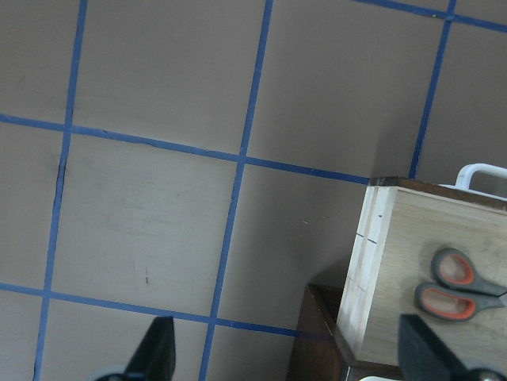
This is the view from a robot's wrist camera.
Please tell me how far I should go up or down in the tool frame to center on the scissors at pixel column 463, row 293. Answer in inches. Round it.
down: 3 inches
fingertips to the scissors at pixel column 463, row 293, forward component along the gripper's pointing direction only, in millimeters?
237 millimeters
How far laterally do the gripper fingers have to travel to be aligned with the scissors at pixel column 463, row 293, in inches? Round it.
right: 9 inches
